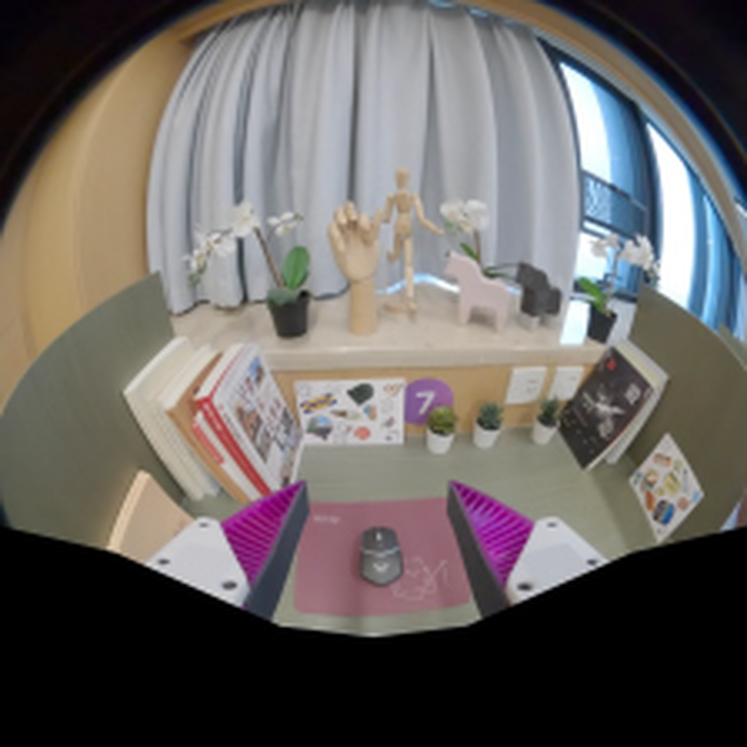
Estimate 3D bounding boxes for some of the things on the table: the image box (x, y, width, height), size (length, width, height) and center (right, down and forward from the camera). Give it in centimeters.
- small potted plant: [427, 407, 30, 47], [6.0, 4.0, 9.3], [13.7, 12.0, 57.3] cm

